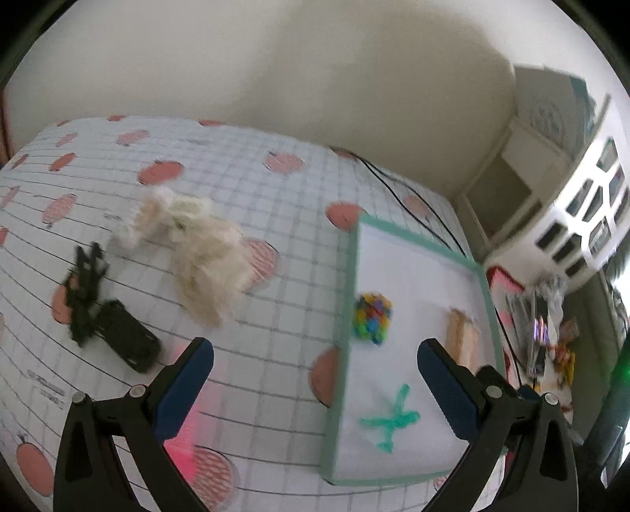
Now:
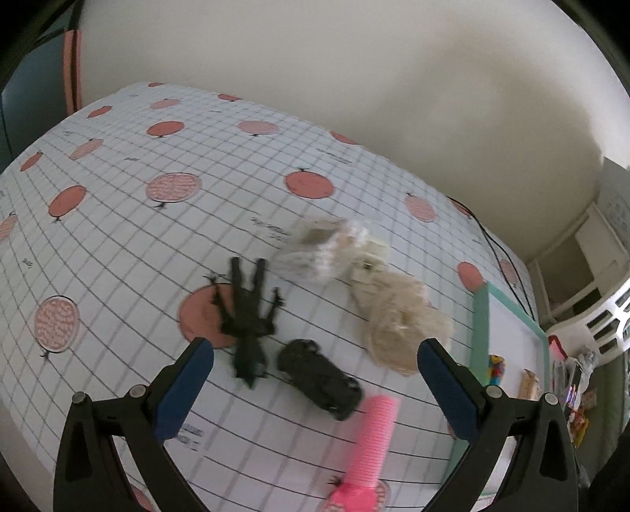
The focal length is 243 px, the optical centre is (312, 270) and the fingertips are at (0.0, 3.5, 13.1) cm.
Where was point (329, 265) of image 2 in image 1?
[135, 232]
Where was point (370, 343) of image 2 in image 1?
[185, 298]
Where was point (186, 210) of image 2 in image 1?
[64, 223]
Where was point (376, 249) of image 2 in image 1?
[189, 207]
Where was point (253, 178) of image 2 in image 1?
[114, 182]
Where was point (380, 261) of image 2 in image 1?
[188, 216]
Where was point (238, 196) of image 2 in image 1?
[99, 200]
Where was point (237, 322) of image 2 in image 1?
[73, 295]
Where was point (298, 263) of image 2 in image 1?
[114, 237]
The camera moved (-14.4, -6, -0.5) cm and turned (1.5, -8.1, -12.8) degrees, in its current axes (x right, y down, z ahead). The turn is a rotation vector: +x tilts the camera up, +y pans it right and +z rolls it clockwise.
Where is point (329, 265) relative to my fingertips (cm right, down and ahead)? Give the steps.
Same point in image 1: (135, 232)
Lens distortion: too large to triangulate
Depth ~ 20.9 cm
Right of the camera = (x - centre x) * depth / focal length = (329 - 312) * 20.9 / 243 = 1.5 cm
Down from the camera = (y - centre y) * depth / focal length = (265 - 270) * 20.9 / 243 = -0.4 cm
From the fingertips = (right, down, depth) - fingertips = (1.5, -0.4, 20.9) - (0.0, 3.5, 13.1) = (1.5, -3.9, 7.8) cm
Between the fingers? no
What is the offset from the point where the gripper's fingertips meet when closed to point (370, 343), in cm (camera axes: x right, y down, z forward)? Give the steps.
Same point in image 1: (185, 298)
Lens distortion: too large to triangulate
Depth ~ 21.6 cm
Right of the camera ~ 5.4 cm
Down from the camera ~ 6.8 cm
From the fingertips = (right, down, depth) - fingertips = (5.4, 6.8, 21.6) - (0.0, 3.5, 13.1) = (5.4, 3.3, 8.5) cm
Between the fingers? no
